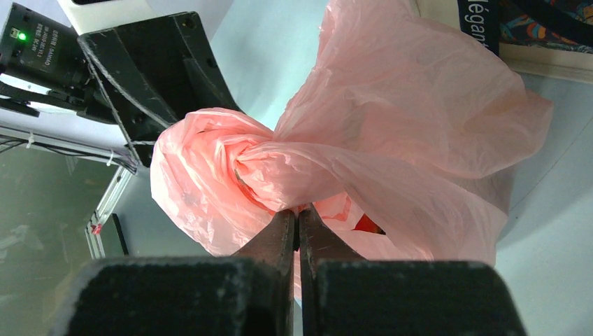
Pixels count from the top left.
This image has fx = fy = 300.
Which is closer: the spot at (204,129), the spot at (538,235)?
a. the spot at (204,129)
b. the spot at (538,235)
a.
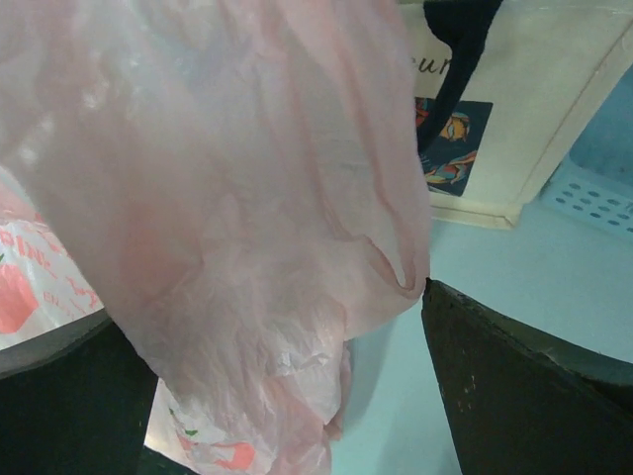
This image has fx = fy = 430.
Which is closer: the spot at (433,425), the spot at (490,384)?
a. the spot at (490,384)
b. the spot at (433,425)
a.
